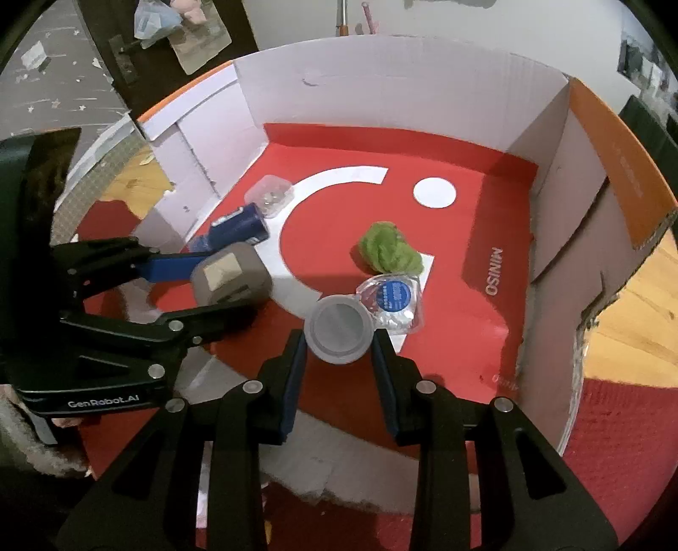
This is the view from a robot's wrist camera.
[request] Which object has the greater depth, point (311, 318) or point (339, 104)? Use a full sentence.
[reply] Of point (311, 318) and point (339, 104), the more distant from the viewpoint is point (339, 104).
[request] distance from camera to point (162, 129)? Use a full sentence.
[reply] As far as I can tell, point (162, 129) is 5.8 in from the camera.
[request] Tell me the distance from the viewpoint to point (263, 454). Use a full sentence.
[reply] Relative to the camera, point (263, 454) sits at a depth of 3.0 in.
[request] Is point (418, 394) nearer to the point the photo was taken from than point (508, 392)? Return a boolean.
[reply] True
